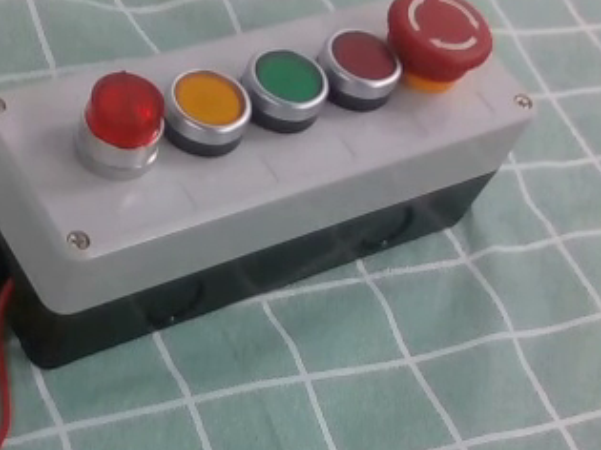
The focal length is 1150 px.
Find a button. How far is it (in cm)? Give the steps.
Location: (363, 67)
Edges: (325, 70), (399, 70)
Apparent span = 399 - 325 = 74 px
Physical span ≈ 2.7 cm
Depth = focal length * physical span / apparent span = 1150 * 2.7 / 74 = 42.0 cm
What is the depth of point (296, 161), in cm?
38.8
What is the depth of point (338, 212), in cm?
41.1
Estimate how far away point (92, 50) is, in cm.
48.6
